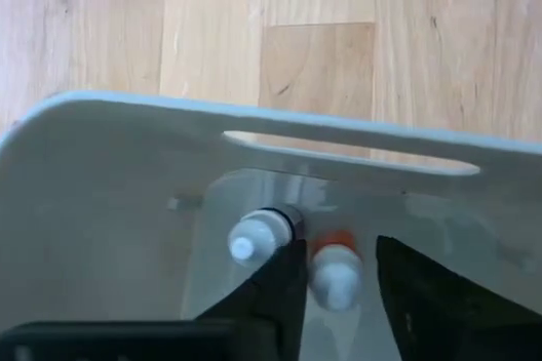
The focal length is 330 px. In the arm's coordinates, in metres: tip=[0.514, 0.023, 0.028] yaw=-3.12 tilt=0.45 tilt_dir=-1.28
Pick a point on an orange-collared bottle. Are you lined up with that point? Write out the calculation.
Orange-collared bottle: pixel (334, 276)
Where the gripper would land: (339, 246)
Error right in the image ~ 0.000 m
Error up in the image ~ -0.006 m
Image right, in the arm's axes = (cos(yaw), sin(yaw)) = (cos(-3.12), sin(-3.12)) = (-1.000, -0.022)
Image up, in the arm's axes = (-sin(yaw), cos(yaw)) = (0.022, -1.000)
Move = error right * image right + error up * image up = 0.000 * (-1.000, -0.022) + (-0.006) * (0.022, -1.000) = (0.000, 0.006) m
New position = tip + move = (0.514, 0.023) + (0.000, 0.006) = (0.514, 0.029) m
Length of the move = sqrt(0.000**2 + 0.006**2) = 0.006 m
Lined up (within 0.02 m)? 0.006 < 0.02, so yes
